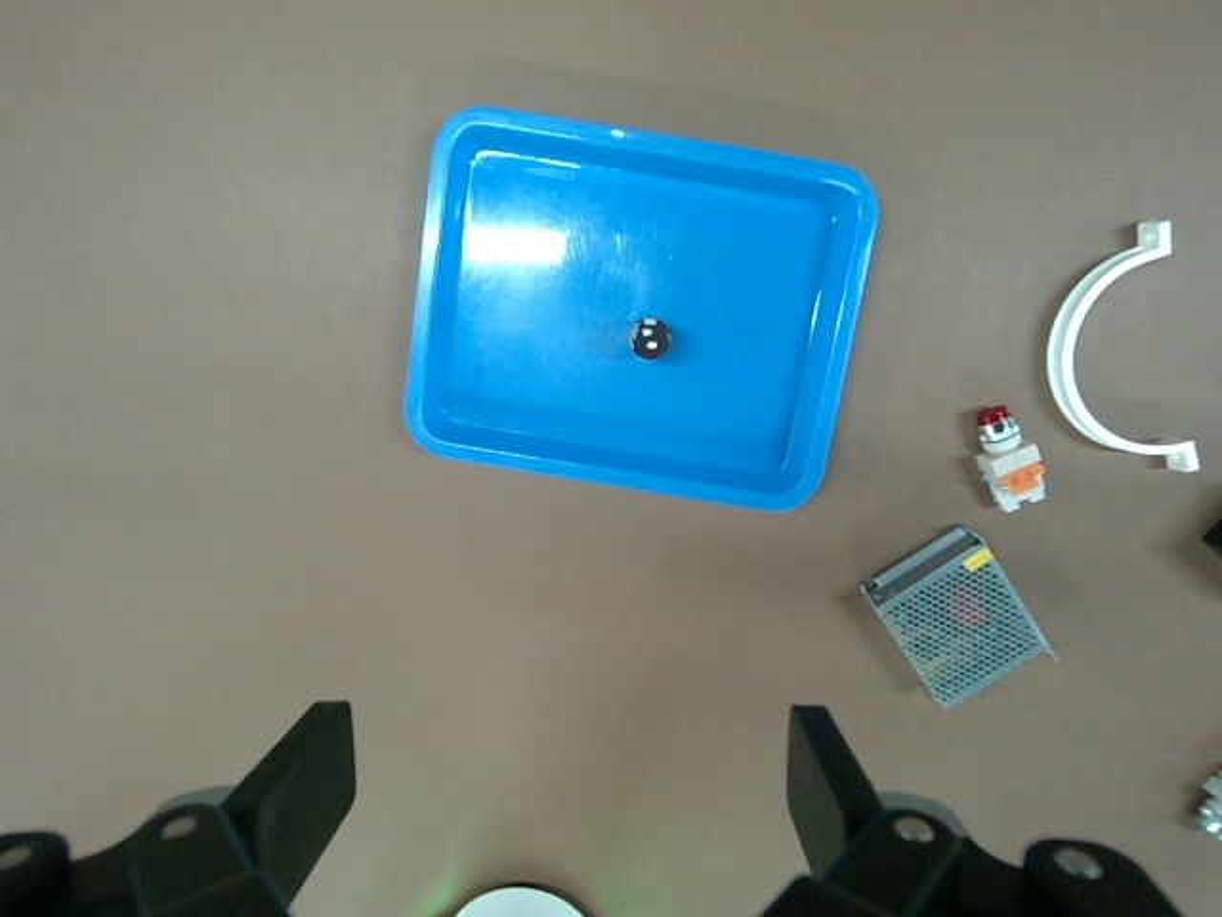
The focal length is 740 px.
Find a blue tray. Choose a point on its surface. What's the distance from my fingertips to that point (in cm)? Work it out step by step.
Where the fingertips would meet: pixel (570, 746), depth ≈ 16.4 cm
Blue tray: pixel (569, 234), depth ≈ 58.0 cm
Ahead = object depth - fingertip depth = 58.0 - 16.4 = 41.6 cm
Right of the fingertips ≈ -2.7 cm
Down from the fingertips ≈ -24.5 cm
Straight-line distance = √(ahead² + right² + down²) = √(41.6² + (-2.7)² + (-24.5)²) = 48.4 cm
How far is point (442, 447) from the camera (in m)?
0.59
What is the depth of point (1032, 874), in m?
0.10
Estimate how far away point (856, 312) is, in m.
0.56
